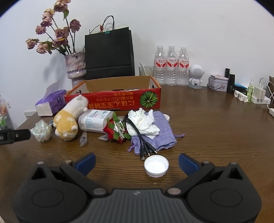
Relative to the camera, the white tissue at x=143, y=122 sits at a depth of 27.5 cm.
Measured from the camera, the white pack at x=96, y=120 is 29.9 cm away.
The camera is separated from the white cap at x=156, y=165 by 20.6 cm.
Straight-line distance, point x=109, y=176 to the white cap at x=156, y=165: 8.6 cm.
